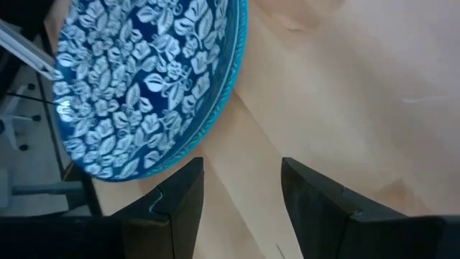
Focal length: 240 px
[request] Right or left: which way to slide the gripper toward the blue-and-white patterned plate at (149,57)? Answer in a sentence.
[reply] Aligning the TCP with the blue-and-white patterned plate requires a shift to the left.
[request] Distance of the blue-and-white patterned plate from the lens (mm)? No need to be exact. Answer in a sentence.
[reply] Along the camera's viewing axis, the blue-and-white patterned plate is 177 mm out.
